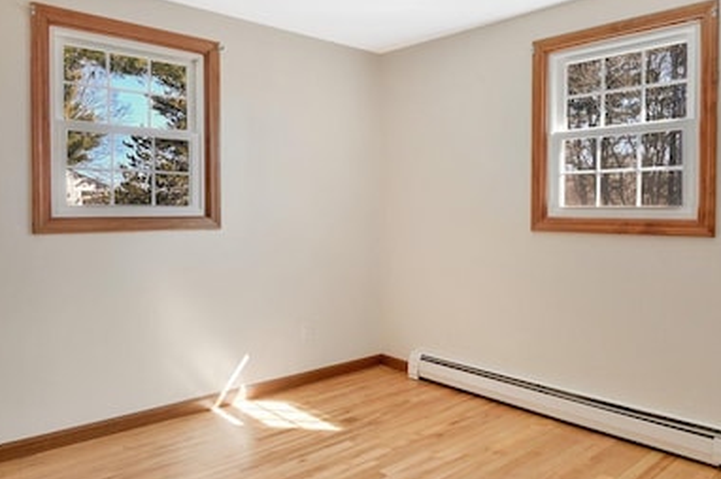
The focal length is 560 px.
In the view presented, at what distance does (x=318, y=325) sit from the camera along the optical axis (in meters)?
4.36

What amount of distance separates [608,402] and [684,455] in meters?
0.45

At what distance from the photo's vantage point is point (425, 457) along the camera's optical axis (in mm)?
2999

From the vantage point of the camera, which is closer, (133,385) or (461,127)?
(133,385)

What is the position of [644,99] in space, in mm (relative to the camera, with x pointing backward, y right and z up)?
(-3176, 1658, 821)

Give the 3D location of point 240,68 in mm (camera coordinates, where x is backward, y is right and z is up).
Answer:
(-3841, -819, 1179)

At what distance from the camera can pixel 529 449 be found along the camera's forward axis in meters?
3.07

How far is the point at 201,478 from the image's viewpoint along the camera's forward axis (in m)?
2.81

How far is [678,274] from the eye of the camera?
9.86ft

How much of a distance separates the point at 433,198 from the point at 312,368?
1597 millimetres

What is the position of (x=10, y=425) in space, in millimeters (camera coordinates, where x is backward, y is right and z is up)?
(-3031, -1819, -964)

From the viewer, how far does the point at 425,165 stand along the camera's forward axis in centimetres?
436

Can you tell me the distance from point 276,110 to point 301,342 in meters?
1.73

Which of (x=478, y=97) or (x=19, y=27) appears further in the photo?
(x=478, y=97)

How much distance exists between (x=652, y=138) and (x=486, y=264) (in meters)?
1.37

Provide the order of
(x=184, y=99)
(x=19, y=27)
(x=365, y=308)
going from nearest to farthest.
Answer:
(x=19, y=27) < (x=184, y=99) < (x=365, y=308)

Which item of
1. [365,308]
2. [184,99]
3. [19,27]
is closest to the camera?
[19,27]

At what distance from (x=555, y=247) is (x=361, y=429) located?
1650 millimetres

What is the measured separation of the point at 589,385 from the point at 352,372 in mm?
1873

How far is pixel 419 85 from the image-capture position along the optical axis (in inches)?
172

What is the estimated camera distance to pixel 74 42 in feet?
10.6

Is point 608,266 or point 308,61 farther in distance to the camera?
point 308,61

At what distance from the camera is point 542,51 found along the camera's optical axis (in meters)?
3.55
